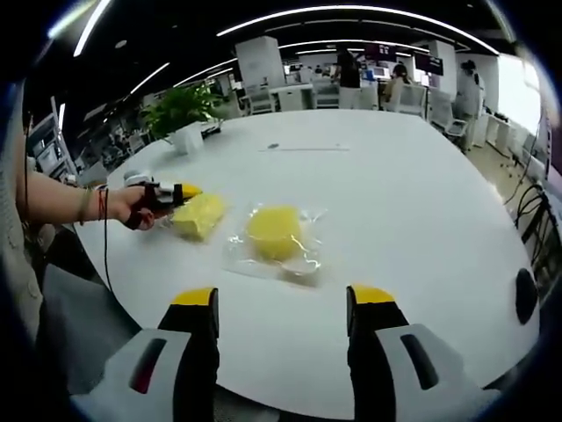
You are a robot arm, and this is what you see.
Should I tell a person facing the camera to turn to their right from the potted plant at (172, 119) to find the round yellow silicone block at (274, 228)?
No.
Scanning this photo from bottom to top, which do you reach first, the potted plant at (172, 119) or the round yellow silicone block at (274, 228)?
The round yellow silicone block.
Moving straight at a fixed speed, which of the potted plant at (172, 119) or the round yellow silicone block at (274, 228) would take the camera more seconds to touch?
The potted plant.
Were the two exactly the same model, which would appear bigger in this gripper's view, the potted plant at (172, 119) or the round yellow silicone block at (274, 228)?
The round yellow silicone block.
With the camera held level facing north, which way from centre lies the potted plant at (172, 119), east or west?
West.
If this picture were rotated 90 degrees clockwise, which of the potted plant at (172, 119) or the round yellow silicone block at (274, 228) would be further left?
The round yellow silicone block.
